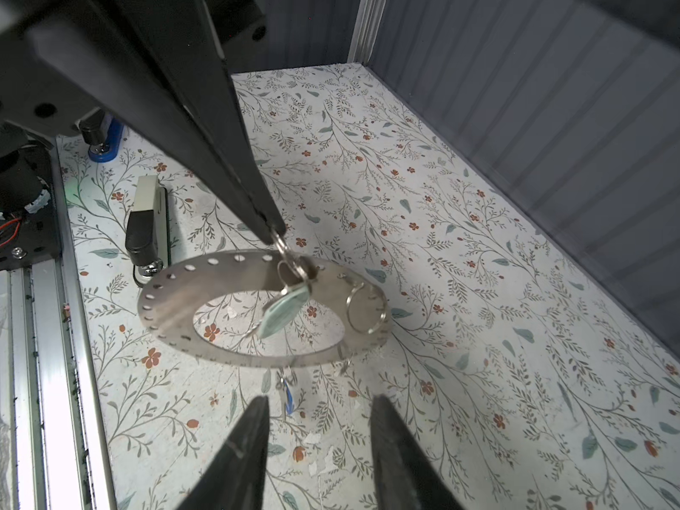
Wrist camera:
Q1. Depth estimate for the spot at (523, 92), please. Give it in millimeters.
A1. 554 millimetres

Q2. Depth estimate for the spot at (604, 202), please. Give it in millimeters.
A2. 516 millimetres

Q3. Depth estimate for the blue tag @ (290, 405), please. Give it in millimeters.
A3. 309 millimetres

Q4. Depth estimate for the mint-green tag @ (284, 315), please. Give it in millimeters.
A4. 121 millimetres

Q5. Depth estimate for the spot at (612, 227), please. Give it in millimeters.
A5. 518 millimetres

Q6. Depth estimate for the spot at (200, 116), please. Give it in millimeters.
A6. 82 millimetres

